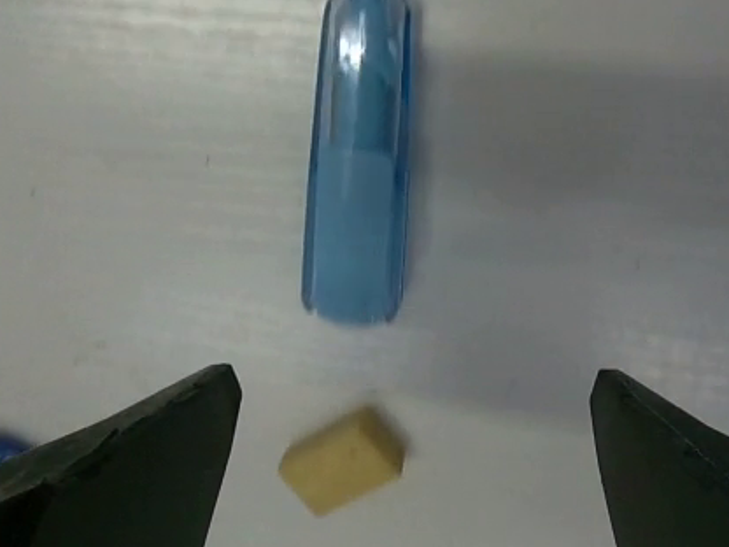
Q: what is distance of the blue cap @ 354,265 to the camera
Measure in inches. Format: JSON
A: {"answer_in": 7.2}
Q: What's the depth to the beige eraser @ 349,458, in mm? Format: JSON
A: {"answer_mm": 210}
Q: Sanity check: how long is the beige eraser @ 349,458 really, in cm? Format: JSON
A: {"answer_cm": 3.8}
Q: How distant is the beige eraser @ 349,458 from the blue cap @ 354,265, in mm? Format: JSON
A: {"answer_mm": 63}
